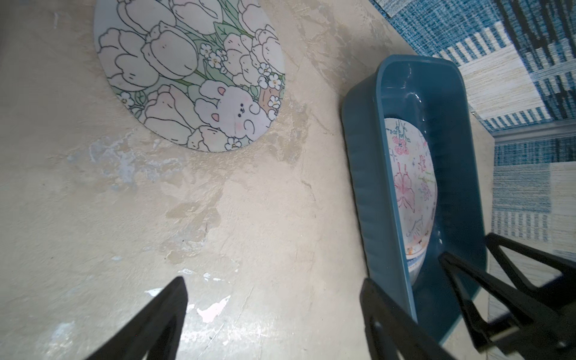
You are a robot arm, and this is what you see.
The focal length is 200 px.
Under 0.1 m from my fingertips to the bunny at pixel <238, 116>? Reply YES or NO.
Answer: NO
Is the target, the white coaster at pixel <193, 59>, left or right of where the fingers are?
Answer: left
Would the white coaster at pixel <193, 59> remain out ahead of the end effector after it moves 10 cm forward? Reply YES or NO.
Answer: YES
